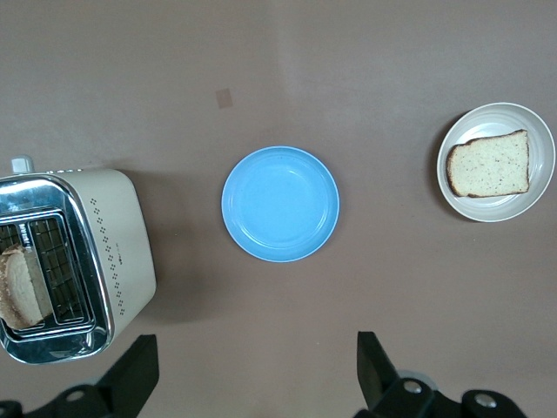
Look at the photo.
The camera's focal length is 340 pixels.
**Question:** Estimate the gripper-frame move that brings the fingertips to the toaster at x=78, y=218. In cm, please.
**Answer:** Approximately 24.1 cm left, 3.3 cm up and 25.4 cm forward.

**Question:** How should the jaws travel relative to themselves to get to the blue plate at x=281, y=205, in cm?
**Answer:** About 1.0 cm right, 3.8 cm up and 42.8 cm forward.

